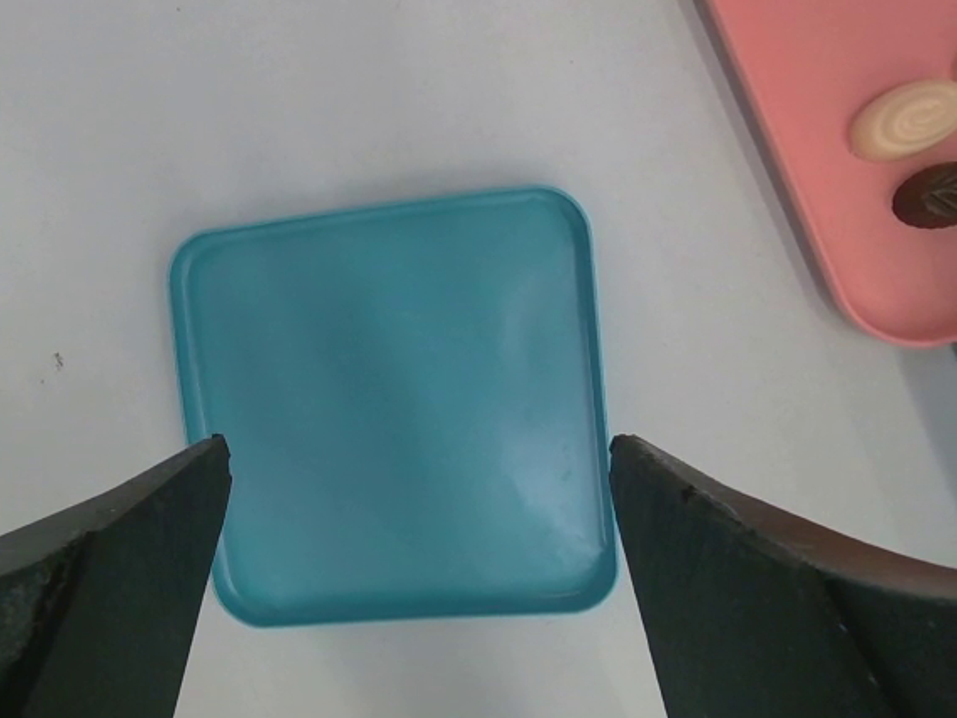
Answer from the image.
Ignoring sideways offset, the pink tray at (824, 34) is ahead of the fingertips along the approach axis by 7 inches.
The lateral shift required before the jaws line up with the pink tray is 6 inches right.
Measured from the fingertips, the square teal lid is 6 inches away.
